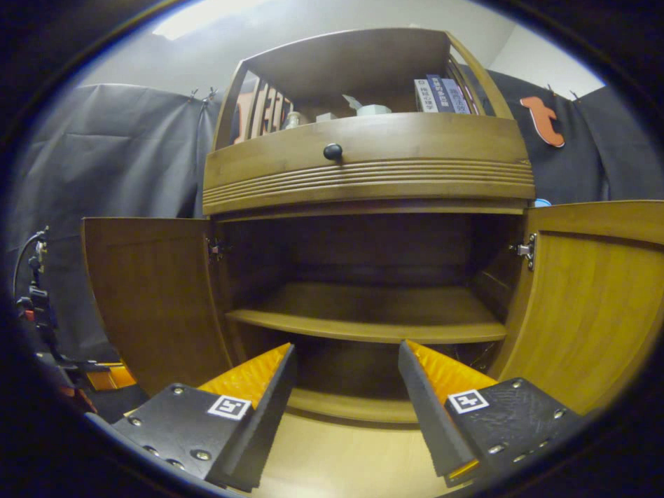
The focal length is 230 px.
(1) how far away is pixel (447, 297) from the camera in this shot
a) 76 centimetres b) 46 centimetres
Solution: b) 46 centimetres
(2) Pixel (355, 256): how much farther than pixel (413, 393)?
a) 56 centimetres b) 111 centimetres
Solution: a) 56 centimetres
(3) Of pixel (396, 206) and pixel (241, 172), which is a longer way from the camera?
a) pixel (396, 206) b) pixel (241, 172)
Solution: b) pixel (241, 172)
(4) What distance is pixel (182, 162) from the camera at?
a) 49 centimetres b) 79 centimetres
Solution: b) 79 centimetres
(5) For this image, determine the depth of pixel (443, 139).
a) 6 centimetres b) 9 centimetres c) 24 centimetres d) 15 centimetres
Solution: c) 24 centimetres
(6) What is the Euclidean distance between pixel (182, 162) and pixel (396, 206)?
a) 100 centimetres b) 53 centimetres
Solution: a) 100 centimetres
